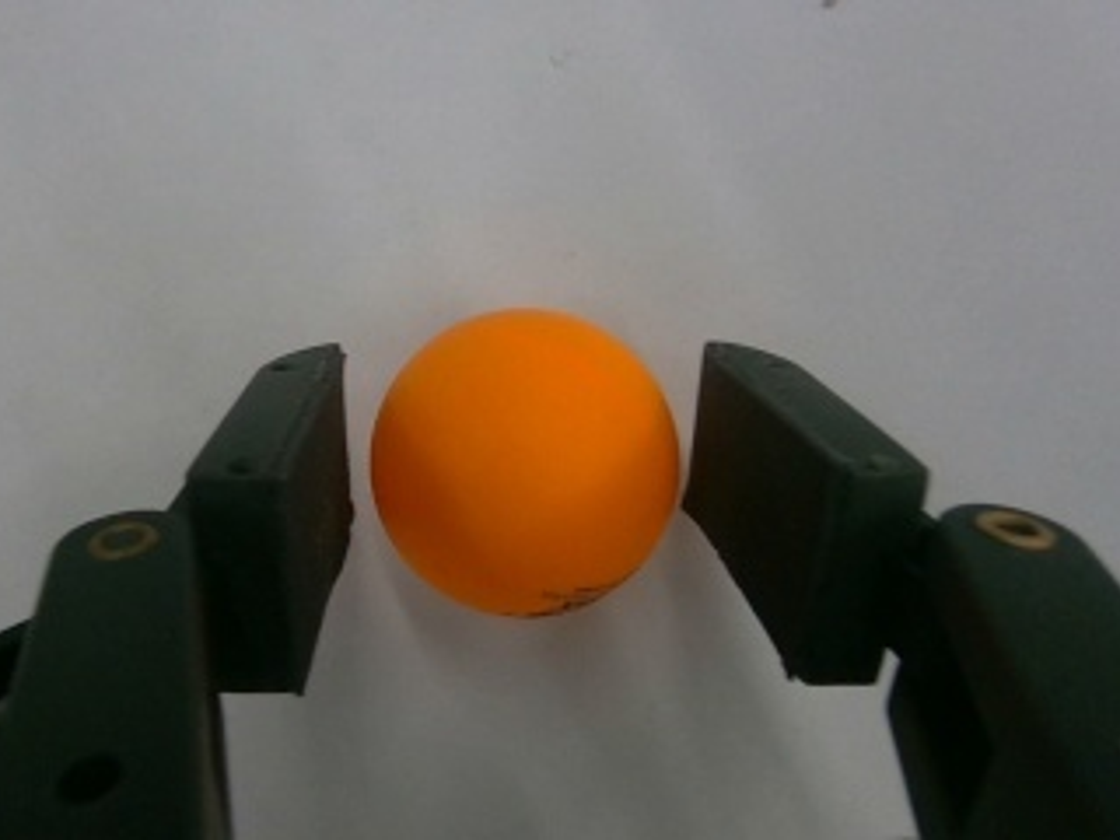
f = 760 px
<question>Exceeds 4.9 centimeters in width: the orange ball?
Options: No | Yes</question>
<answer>No</answer>
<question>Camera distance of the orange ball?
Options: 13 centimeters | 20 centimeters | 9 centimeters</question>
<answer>9 centimeters</answer>
